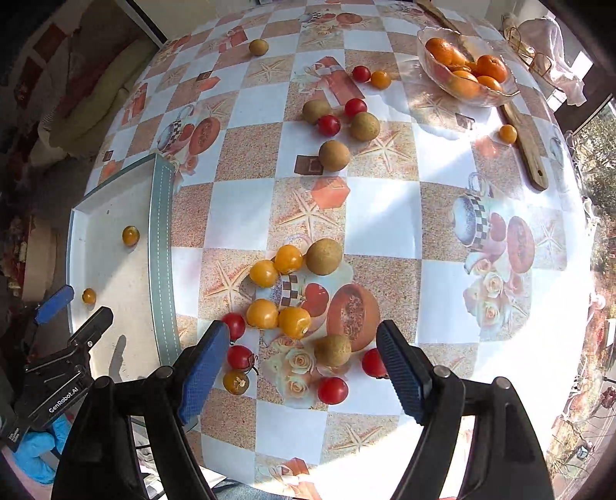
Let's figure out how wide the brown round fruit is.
About 0.026 meters.
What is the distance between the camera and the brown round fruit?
About 0.155 meters.
